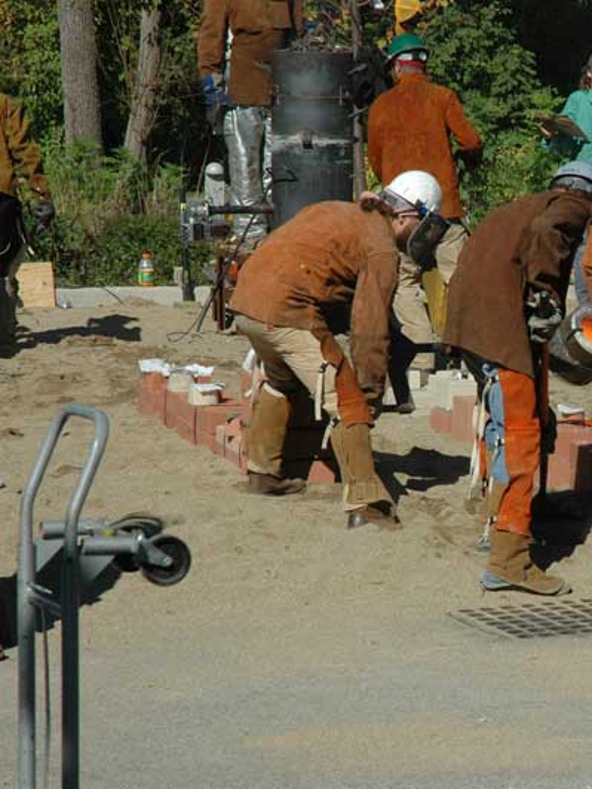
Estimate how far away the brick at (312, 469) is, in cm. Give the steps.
Edges: (284, 471), (338, 471)
Real span ≈ 26.3 cm
Apparent span = 338 - 284 = 54 px
Focal length ≈ 3390 px
Depth = focal length · real span / apparent span = 3390 · 26.3 / 54 = 1651.1 cm
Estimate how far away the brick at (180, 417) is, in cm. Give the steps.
Edges: (183, 392), (183, 439)
Real span ≈ 25.5 cm
Apparent span = 439 - 392 = 47 px
Depth = focal length · real span / apparent span = 3390 · 25.5 / 47 = 1839.3 cm
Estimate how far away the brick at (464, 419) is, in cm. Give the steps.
Edges: (466, 394), (464, 443)
Real span ≈ 26.7 cm
Apparent span = √((466 - 464)² + (443 - 394)²) = 49 px
Depth = focal length · real span / apparent span = 3390 · 26.7 / 49 = 1847.2 cm
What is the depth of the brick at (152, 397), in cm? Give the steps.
Edges: (154, 372), (150, 417)
Real span ≈ 25.9 cm
Apparent span = √((154 - 150)² + (417 - 372)²) = 45 px
Depth = focal length · real span / apparent span = 3390 · 25.9 / 45 = 1951.1 cm
